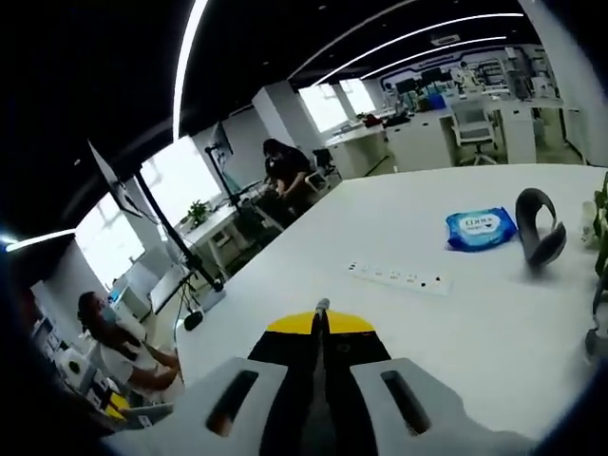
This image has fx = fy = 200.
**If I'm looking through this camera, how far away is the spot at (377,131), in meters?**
2.607 meters

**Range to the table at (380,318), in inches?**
13.4 inches

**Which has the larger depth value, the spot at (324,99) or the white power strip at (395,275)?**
The spot at (324,99)

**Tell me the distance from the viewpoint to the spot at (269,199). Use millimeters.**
2392 millimeters

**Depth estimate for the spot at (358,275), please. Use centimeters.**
47.5 centimeters

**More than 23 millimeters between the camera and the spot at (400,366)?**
Yes

